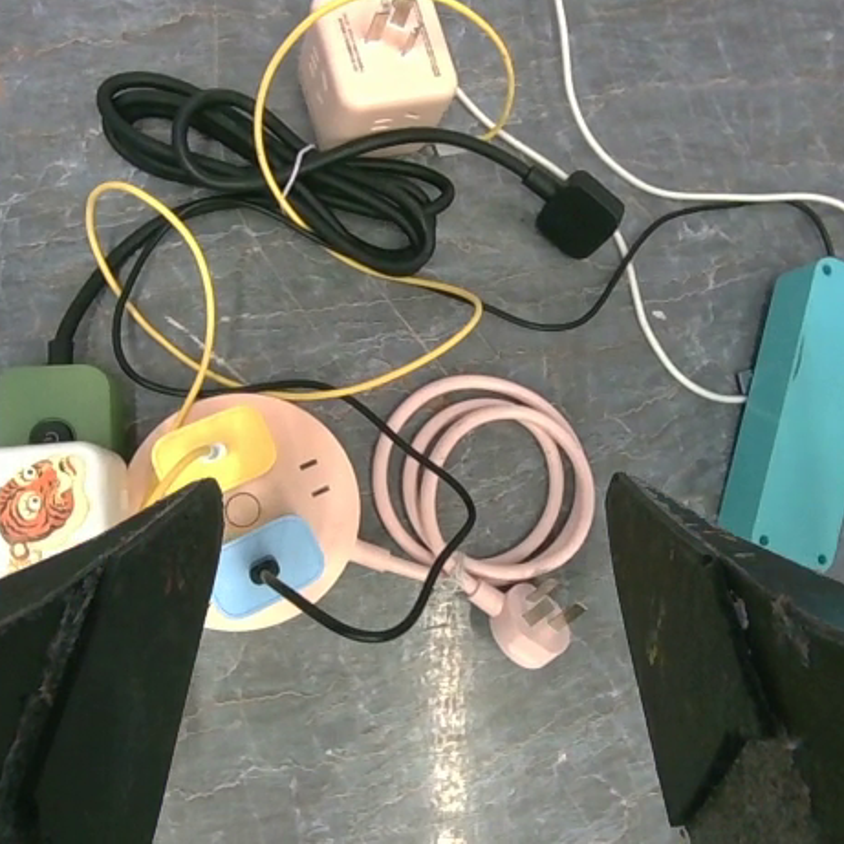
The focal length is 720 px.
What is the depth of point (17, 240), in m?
0.325
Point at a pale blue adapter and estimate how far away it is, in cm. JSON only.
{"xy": [788, 486], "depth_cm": 35.7}
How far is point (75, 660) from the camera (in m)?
0.087
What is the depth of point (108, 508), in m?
0.240
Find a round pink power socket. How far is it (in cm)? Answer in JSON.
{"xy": [312, 486], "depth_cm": 31.1}
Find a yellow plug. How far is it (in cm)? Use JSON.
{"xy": [238, 440], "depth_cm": 26.6}
